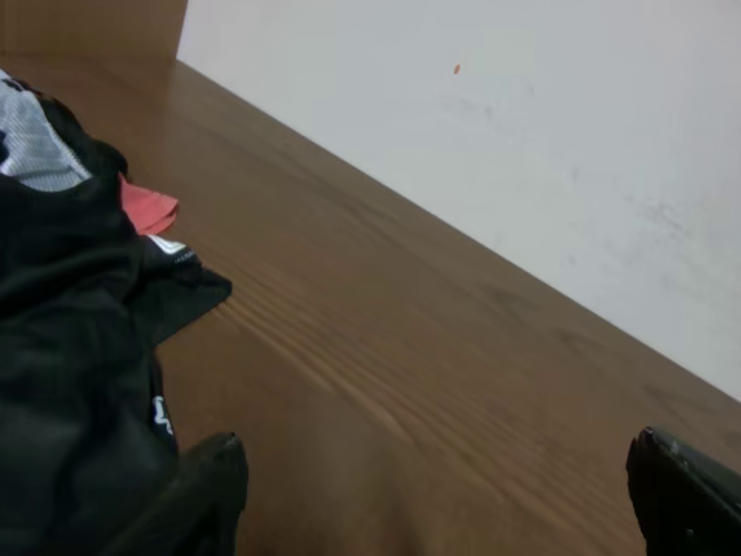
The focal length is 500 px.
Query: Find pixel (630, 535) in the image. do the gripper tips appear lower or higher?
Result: higher
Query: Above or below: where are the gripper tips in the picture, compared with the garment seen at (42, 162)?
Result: below
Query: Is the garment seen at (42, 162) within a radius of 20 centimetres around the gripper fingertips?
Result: no
